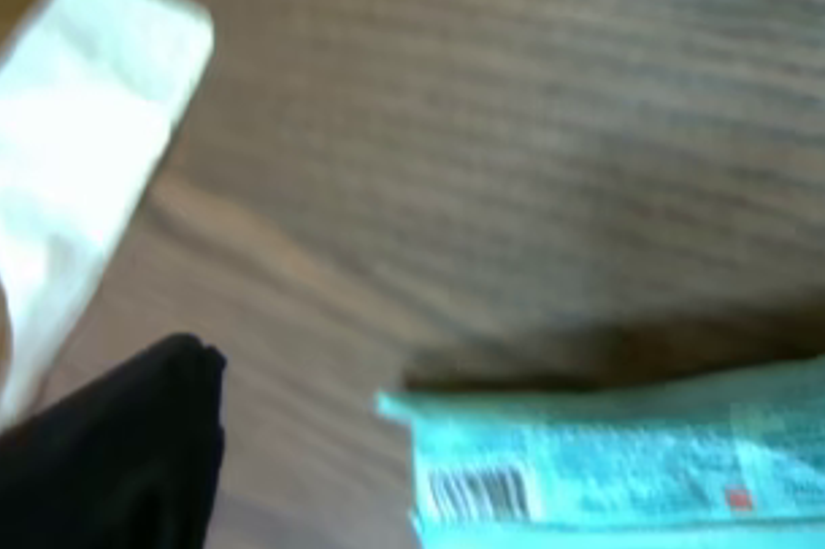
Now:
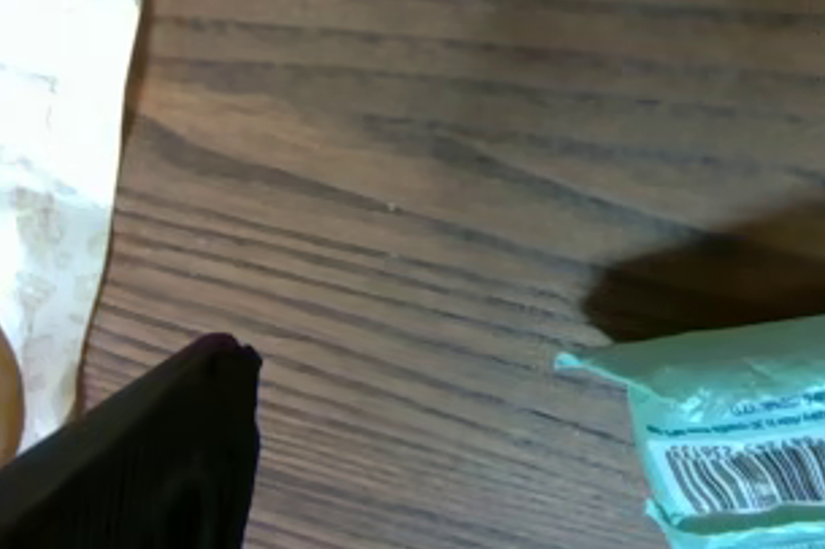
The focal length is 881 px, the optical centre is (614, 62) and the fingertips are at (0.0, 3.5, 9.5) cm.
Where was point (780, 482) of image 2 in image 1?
[491, 495]
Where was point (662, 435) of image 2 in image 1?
[429, 459]
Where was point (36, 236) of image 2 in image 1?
[55, 268]
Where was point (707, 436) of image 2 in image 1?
[455, 462]
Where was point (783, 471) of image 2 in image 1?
[493, 488]
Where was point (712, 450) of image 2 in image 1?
[456, 471]
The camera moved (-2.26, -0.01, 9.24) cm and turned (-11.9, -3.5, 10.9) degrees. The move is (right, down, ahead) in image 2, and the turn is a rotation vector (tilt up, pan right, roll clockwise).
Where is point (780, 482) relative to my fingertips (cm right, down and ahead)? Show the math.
Match in image 1: (491, 495)
Lens distortion: small
Corrected for the turn = (491, 495) rotated by (11.9, 3.5, -10.9) degrees = (613, 295)
Shift in y = 295 - 482 = -187 px
Pixels from centre = 295 - 62 = 233 px
Depth = (focal length · move down - pixels from centre · move ahead) / shift = (881 · (-0.01) - 233 · 9.24) / (-187) = (-8.81 - 2152.92) / (-187) = -2161.73 / (-187) = 11.6 cm
Right of the camera = (x - centre x) · depth / focal length = (780 - 614) · 11.6 / 881 = 2.2 cm
Down from the camera = (y - centre y) · depth / focal length = (482 - 62) · 11.6 / 881 = 5.5 cm
From the fingertips = (right, down, depth) - fingertips = (2.2, 5.5, 11.6) - (0.0, 3.5, 9.5) = (2.2, 2.0, 2.1) cm
Would closing now pinch that exact spot? no
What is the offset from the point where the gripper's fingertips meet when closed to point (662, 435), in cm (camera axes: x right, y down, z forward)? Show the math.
Match in image 1: (429, 459)
Lens distortion: small
Corrected for the turn = (429, 459) rotated by (11.9, 3.5, -10.9) degrees = (551, 274)
Shift in y = 274 - 435 = -161 px
Pixels from centre = 274 - 62 = 212 px
Depth = (focal length · move down - pixels from centre · move ahead) / shift = (881 · (-0.01) - 212 · 9.24) / (-161) = (-8.81 - 1958.88) / (-161) = -1967.69 / (-161) = 12.2 cm
Right of the camera = (x - centre x) · depth / focal length = (662 - 614) · 12.2 / 881 = 0.7 cm
Down from the camera = (y - centre y) · depth / focal length = (435 - 62) · 12.2 / 881 = 5.2 cm
From the fingertips = (right, down, depth) - fingertips = (0.7, 5.2, 12.2) - (0.0, 3.5, 9.5) = (0.7, 1.7, 2.7) cm
Would closing now pinch that exact spot? no
